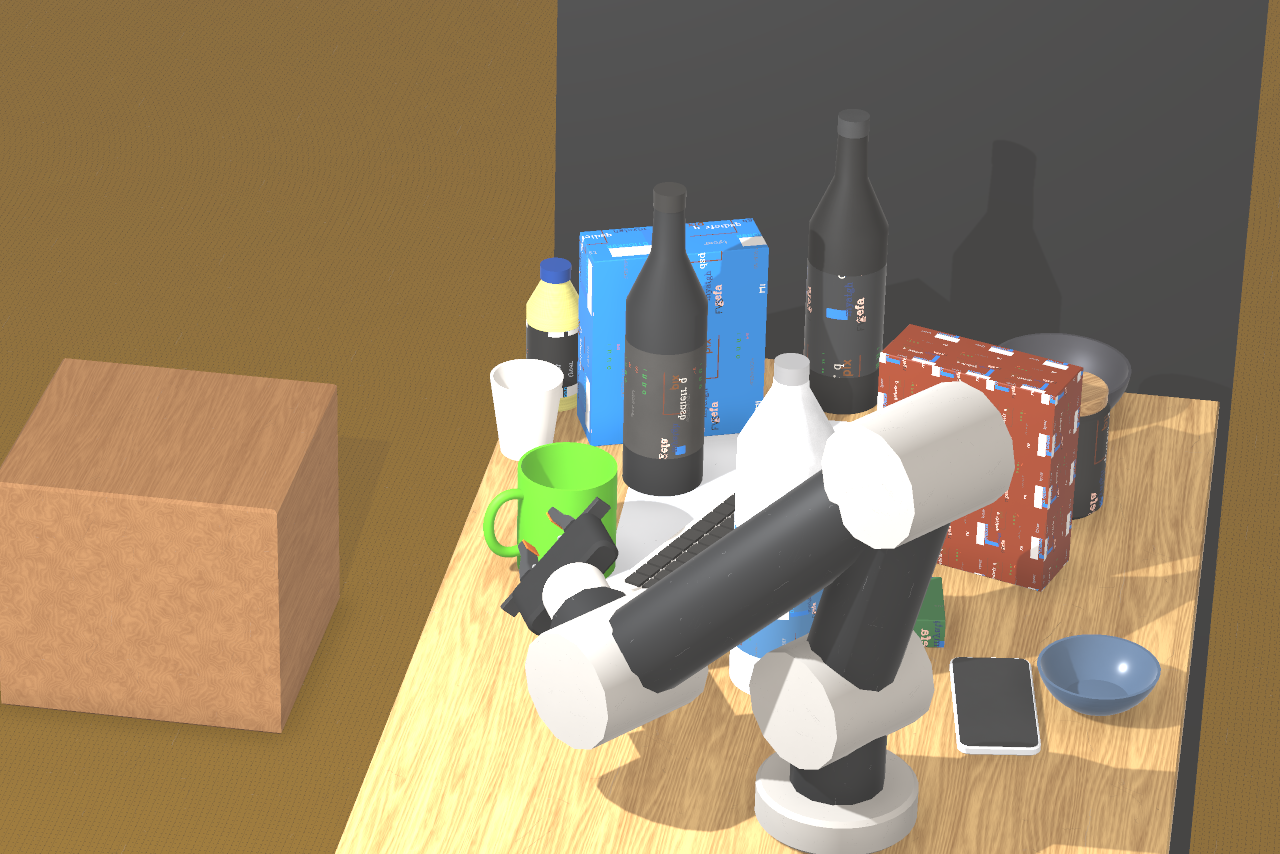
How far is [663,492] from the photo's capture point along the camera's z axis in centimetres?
434.5

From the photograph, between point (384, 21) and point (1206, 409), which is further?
point (384, 21)

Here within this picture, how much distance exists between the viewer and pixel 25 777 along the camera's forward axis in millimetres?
5577

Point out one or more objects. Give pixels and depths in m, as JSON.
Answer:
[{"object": "bottle", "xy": [846, 279], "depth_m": 4.423}]

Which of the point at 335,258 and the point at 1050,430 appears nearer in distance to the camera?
the point at 1050,430

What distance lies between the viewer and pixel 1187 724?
16.018ft

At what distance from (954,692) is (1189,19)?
820 mm

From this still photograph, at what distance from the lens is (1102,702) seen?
398.8 centimetres

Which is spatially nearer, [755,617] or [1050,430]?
[755,617]

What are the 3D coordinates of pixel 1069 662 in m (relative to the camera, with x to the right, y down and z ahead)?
(0.376, 0.206, 4.072)

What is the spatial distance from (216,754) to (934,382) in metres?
1.715

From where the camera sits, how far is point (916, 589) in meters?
3.708

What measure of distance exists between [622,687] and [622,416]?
658mm

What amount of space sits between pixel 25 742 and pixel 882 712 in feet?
6.850

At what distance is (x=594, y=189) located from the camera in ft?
15.406

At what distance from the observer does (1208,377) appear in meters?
4.684

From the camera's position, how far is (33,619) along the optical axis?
564.6cm

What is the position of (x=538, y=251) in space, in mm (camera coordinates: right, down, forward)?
(-149, -258, 6831)
